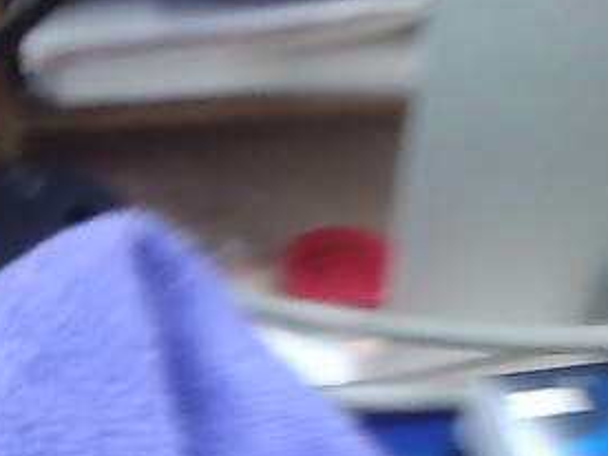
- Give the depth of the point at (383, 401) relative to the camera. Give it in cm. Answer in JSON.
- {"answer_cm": 22.5}
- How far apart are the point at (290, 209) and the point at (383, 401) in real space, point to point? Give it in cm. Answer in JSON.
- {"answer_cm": 7.8}
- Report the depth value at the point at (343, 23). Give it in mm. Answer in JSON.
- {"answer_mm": 261}
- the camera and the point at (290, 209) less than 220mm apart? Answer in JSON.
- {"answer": false}
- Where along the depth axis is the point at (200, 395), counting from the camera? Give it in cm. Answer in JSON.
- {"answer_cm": 18.2}
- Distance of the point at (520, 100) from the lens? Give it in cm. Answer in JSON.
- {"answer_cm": 22.1}
